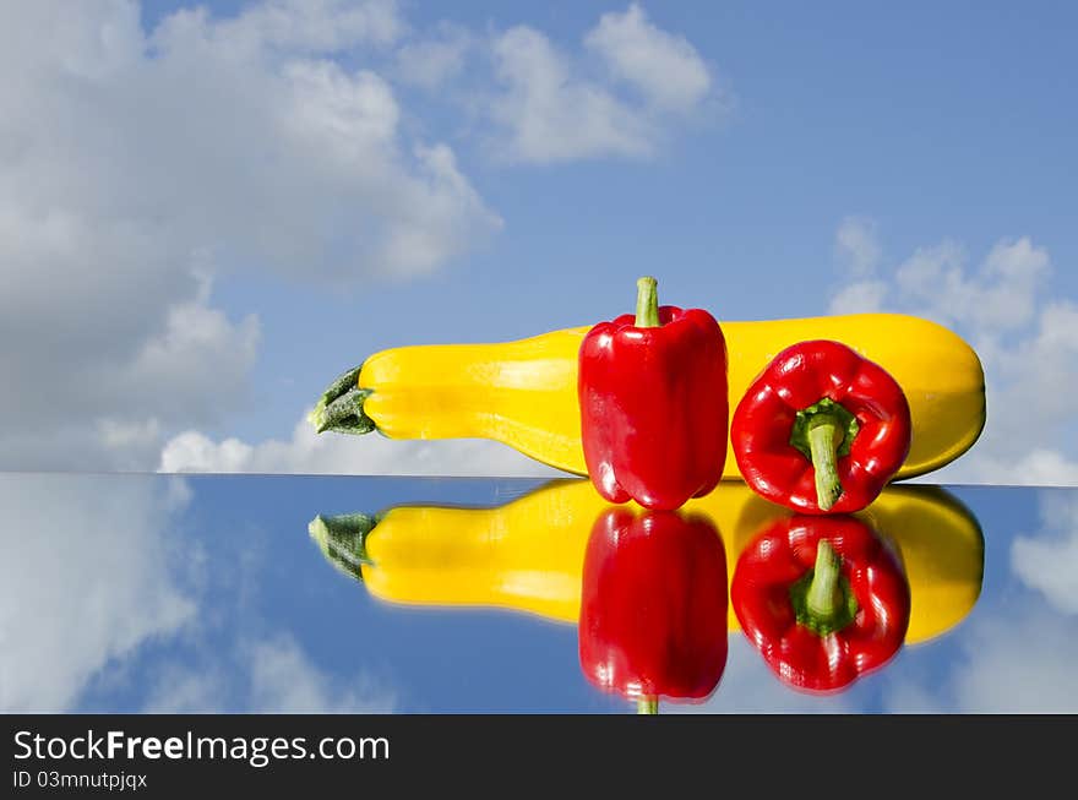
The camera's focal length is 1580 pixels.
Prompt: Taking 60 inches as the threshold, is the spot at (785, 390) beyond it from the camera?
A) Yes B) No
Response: B

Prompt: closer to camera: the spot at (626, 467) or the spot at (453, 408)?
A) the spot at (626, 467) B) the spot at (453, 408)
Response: A

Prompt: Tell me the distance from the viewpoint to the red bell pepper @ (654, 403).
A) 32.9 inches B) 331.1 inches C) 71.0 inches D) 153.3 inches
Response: A

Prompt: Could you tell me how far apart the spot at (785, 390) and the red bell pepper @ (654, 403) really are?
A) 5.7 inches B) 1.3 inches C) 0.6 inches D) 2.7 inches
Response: D

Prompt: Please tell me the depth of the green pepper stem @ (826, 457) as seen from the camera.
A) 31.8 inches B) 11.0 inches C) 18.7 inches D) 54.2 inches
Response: A

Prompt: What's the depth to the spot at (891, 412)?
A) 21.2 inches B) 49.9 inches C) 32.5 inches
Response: C

